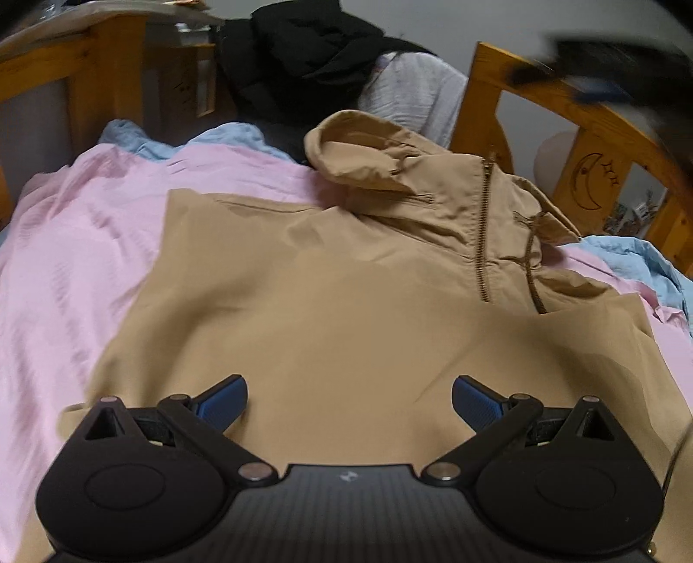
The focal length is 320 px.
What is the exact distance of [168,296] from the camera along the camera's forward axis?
6.26 inches

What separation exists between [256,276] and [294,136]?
51.1cm

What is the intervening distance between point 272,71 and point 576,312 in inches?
26.65

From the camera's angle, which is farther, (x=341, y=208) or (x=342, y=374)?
(x=341, y=208)

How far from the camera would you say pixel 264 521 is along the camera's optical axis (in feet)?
0.145

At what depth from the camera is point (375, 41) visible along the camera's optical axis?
0.547 m

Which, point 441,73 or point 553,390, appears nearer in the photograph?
point 553,390

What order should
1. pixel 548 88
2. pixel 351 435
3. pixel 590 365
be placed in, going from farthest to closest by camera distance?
pixel 548 88 → pixel 590 365 → pixel 351 435

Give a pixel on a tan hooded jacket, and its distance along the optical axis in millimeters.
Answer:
(346, 312), 220 millimeters

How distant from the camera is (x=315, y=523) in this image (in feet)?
0.147

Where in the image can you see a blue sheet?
[641, 260]

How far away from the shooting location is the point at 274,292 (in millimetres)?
217

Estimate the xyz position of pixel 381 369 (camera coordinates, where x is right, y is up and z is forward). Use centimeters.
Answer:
(2.0, -4.5, 19.7)

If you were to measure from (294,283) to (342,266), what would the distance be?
0.131ft

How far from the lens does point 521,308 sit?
26.9cm

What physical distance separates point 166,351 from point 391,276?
16.9cm

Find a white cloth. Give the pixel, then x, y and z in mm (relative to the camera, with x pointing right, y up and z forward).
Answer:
(416, 94), at (163, 490, 659)

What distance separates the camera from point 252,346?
0.601 ft

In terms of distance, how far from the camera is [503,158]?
749 mm

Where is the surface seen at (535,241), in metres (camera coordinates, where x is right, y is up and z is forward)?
(0.203, 0.061, 0.307)
